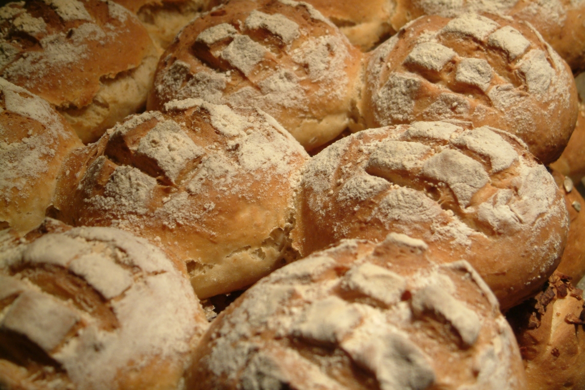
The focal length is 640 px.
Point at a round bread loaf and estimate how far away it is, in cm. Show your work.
Pixel: (440, 201)
Edges: (304, 173), (566, 225)
Size in the image = sqrt((566 - 304)**2 + (225 - 173)**2) = 267 px
Physical size ~ 18.0 cm
Distance from the camera = focal length * physical size / size in the image = 640 * 18.0 / 267 = 43.1 cm
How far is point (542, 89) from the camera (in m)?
0.505
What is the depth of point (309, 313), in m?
0.353
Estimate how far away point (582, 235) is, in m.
0.569
